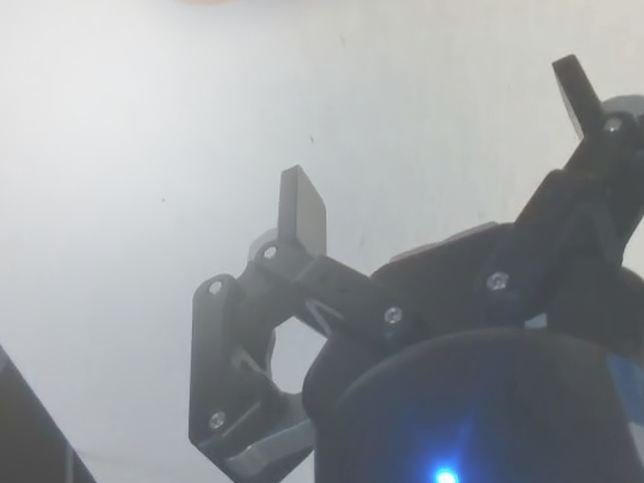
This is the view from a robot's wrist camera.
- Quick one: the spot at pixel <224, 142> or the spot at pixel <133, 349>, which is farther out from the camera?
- The spot at pixel <133, 349>
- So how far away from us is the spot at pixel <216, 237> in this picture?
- 52.6 centimetres
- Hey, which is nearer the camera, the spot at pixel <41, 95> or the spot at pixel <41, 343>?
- The spot at pixel <41, 95>
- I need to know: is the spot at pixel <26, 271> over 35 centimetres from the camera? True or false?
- True
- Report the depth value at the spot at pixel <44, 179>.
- 50.8 centimetres
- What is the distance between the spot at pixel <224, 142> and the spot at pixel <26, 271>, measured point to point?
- 19.1 centimetres
